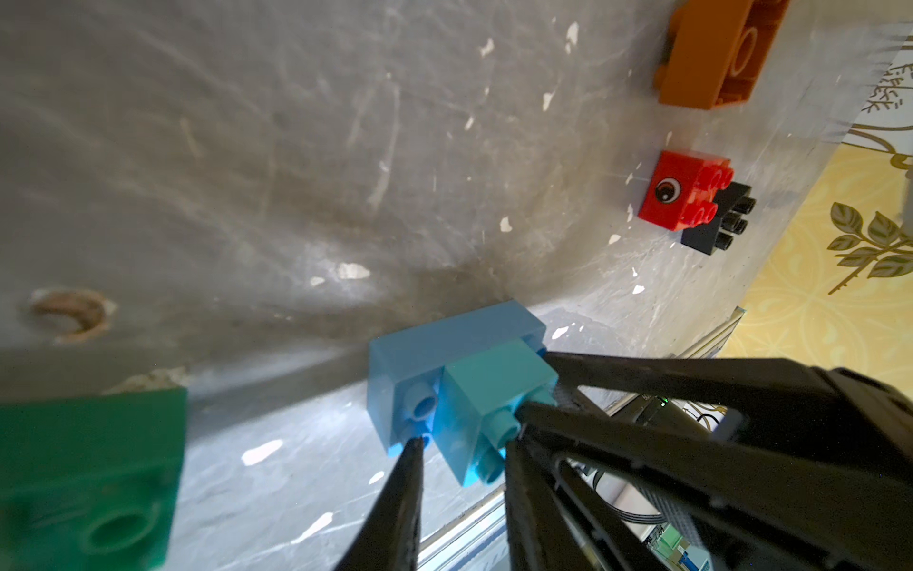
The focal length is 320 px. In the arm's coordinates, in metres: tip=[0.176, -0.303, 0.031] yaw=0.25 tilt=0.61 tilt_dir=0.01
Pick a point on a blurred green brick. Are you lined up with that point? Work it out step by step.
Blurred green brick: pixel (89, 475)
Going straight down, the gripper lands at: (451, 446)
Offset right in the image ~ -0.066 m
Offset up in the image ~ 0.037 m, ignoring height (the point only appears below the landing spot because of the viewpoint)
Image right, in the arm's axes = (cos(yaw), sin(yaw)) = (cos(0.25), sin(0.25)) = (0.969, 0.247)
Image up, in the arm's axes = (-sin(yaw), cos(yaw)) = (-0.247, 0.969)
Move = offset right * image right + offset up * image up = -0.066 * (0.969, 0.247) + 0.037 * (-0.247, 0.969) = (-0.073, 0.020) m
Target = tip + move = (0.176, -0.303) + (-0.073, 0.020) = (0.103, -0.283) m
Length of the move = sqrt((-0.073)**2 + 0.020**2) = 0.076 m
Lined up (within 0.02 m)? 0.076 >= 0.02, so no
